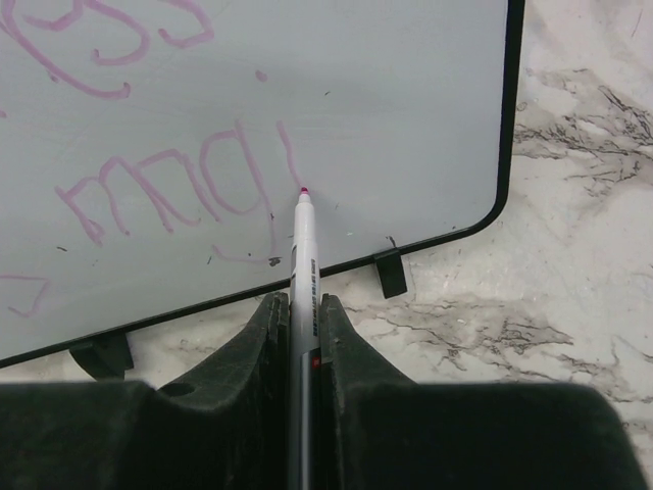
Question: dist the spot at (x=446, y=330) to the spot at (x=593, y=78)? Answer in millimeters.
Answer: 179 millimeters

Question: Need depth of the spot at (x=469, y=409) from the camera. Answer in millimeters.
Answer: 34 millimeters

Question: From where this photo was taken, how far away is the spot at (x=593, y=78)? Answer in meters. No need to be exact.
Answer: 0.27 meters

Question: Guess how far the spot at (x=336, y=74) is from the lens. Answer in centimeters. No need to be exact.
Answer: 15 centimeters

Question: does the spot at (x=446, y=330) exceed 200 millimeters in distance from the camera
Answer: yes

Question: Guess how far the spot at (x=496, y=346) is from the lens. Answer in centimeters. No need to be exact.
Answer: 25 centimeters

